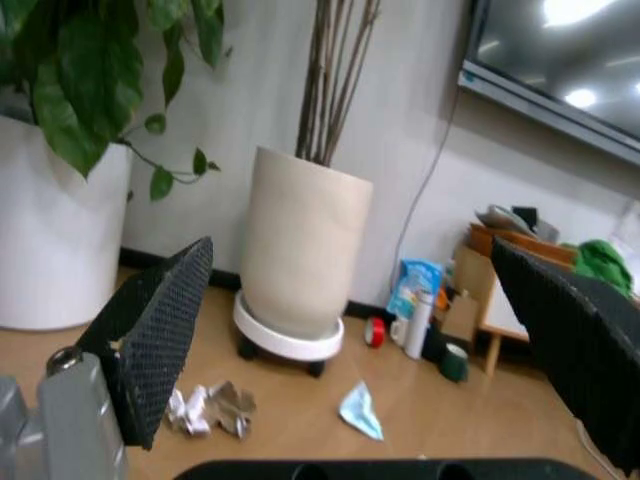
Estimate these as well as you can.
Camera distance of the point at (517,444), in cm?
107.1 cm

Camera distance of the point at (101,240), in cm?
95.6 cm

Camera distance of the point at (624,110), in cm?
155.0 cm

